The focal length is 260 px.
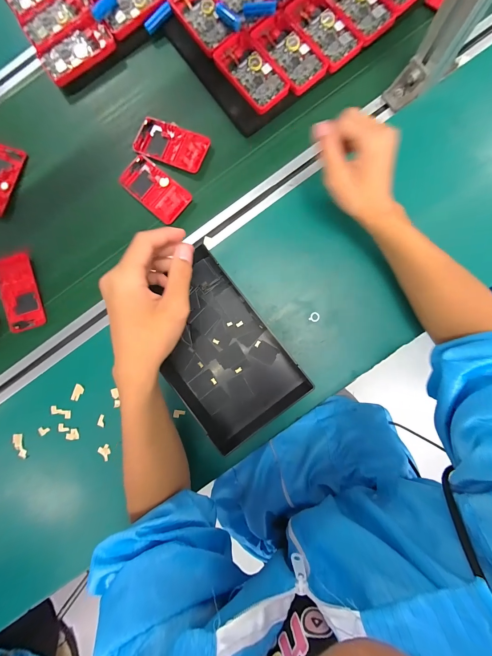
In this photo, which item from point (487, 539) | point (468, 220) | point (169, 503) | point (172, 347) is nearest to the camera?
point (487, 539)

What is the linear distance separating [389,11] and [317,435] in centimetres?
67.6

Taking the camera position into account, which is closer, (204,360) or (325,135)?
(325,135)

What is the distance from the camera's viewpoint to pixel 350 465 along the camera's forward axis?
0.413 meters

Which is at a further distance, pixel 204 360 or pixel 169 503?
pixel 204 360

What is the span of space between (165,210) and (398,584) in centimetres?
49.9

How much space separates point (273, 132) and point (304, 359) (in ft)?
1.226

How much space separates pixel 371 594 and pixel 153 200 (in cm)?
51.6

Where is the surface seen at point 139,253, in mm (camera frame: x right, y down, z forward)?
(-97, -68, 236)

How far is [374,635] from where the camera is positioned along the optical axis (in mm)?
141

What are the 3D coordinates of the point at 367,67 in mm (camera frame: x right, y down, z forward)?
(193, -414, 414)

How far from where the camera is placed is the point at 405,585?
0.171 m

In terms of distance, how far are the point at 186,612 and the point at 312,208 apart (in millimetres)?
507

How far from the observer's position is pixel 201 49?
42.1cm

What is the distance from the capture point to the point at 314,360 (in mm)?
407

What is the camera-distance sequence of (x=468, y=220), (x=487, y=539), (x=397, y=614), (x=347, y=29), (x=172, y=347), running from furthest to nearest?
(x=468, y=220) → (x=347, y=29) → (x=172, y=347) → (x=487, y=539) → (x=397, y=614)

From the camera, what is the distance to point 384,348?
39.0 centimetres

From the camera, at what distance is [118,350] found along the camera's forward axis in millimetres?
258

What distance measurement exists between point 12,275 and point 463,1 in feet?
2.376

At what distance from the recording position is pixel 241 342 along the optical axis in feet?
1.313

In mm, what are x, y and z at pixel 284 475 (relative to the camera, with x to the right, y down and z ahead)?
(61, 234, 414)

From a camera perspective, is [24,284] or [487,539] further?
[24,284]

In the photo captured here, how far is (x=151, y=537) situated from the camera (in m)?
0.276
